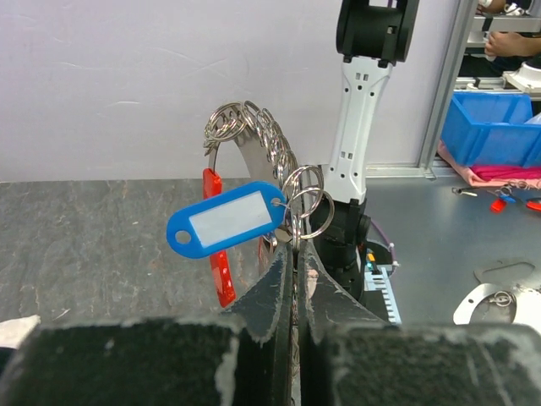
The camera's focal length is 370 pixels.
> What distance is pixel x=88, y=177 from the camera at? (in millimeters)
892 mm
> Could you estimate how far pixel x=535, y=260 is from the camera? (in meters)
0.610 m
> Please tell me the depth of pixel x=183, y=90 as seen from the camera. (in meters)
0.760 m
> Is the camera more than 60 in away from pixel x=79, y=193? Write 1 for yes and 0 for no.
0
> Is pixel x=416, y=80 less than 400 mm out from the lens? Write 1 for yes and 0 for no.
0
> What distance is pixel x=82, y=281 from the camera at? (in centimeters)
61.9 cm
